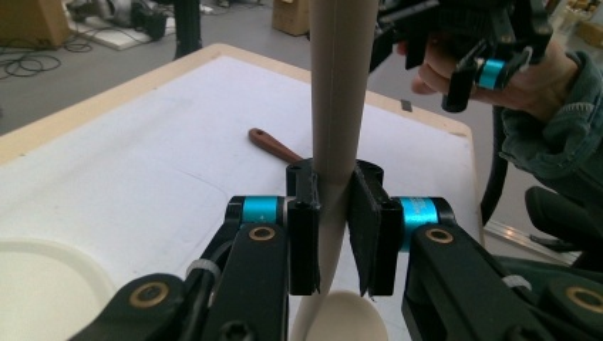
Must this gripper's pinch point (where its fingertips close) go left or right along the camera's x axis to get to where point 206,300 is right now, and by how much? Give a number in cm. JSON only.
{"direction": "left", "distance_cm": 2.7}

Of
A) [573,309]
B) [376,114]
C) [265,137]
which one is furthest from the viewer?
[376,114]

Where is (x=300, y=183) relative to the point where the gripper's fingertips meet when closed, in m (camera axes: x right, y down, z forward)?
(-0.010, -0.003, -0.025)

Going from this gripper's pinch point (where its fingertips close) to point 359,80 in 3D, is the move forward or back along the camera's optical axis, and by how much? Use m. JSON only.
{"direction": "back", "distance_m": 0.035}

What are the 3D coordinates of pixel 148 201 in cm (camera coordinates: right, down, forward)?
(-15.9, 3.2, 31.9)

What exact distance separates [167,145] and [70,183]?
0.110m

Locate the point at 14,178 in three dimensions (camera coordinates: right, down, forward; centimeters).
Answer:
(-29.0, 0.8, 31.0)

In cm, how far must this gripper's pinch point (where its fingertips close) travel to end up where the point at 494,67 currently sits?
15.5

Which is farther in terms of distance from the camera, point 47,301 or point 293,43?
point 293,43

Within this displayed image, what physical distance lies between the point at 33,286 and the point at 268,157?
0.851ft

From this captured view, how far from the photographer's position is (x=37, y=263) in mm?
240

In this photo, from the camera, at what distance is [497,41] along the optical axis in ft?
0.634

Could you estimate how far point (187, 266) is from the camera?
0.272 m

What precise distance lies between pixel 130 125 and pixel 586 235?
0.606 m

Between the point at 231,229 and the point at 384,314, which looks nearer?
the point at 231,229

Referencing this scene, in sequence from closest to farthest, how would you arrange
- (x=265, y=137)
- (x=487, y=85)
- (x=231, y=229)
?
(x=231, y=229) < (x=487, y=85) < (x=265, y=137)

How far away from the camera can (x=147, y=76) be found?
54.8 centimetres

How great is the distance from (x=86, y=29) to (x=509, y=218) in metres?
2.729

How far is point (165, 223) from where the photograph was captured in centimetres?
30.2

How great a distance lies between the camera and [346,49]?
0.239ft

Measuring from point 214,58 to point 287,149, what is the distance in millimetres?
365

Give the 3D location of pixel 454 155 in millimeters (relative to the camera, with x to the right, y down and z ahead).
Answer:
(247, -24, 499)

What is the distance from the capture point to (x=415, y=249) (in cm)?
6.9

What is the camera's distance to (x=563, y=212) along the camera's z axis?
0.412 metres

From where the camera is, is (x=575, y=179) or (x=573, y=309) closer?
(x=573, y=309)

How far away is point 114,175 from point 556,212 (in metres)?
0.556

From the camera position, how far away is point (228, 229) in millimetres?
77
